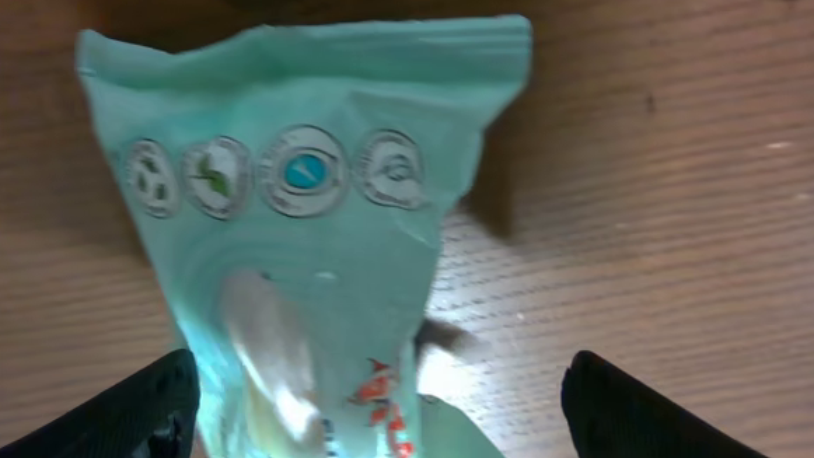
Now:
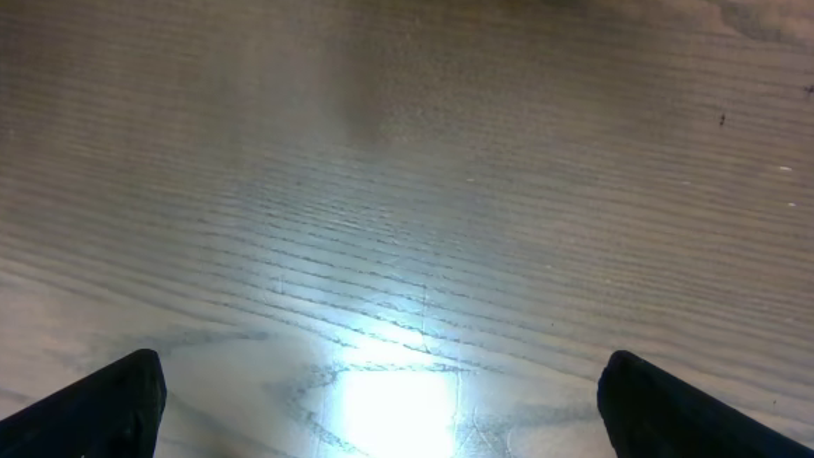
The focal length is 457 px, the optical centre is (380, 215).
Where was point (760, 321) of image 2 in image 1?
[788, 371]
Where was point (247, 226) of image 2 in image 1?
out of view
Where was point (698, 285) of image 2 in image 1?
[682, 358]
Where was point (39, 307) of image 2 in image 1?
out of view
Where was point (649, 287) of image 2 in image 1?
hidden
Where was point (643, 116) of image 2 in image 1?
[510, 147]
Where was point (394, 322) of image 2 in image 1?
out of view
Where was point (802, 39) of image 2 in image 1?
out of view
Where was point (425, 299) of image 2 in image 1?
out of view
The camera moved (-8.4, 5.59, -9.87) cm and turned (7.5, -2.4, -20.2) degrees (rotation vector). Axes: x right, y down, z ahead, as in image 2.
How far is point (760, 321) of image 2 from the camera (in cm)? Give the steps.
Match in image 1: (788, 371)
Lens distortion: small
Without the rotation = (788, 371) rotated by (-7.5, 2.4, 20.2) degrees = (757, 603)
Disparity in y = 603 - 321 = 282 px
Pixels from centre = 603 - 215 = 388 px
Depth = (focal length × move down - pixels from centre × move ahead) / disparity = (457 × 5.59 - 388 × (-9.87)) / 282 = (2554.63 - (-3829.56)) / 282 = 6384.19 / 282 = 22.6 cm
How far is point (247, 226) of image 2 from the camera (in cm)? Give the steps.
Match in image 1: out of view, so can't triangulate
Depth by eye ≈ 23.0 cm
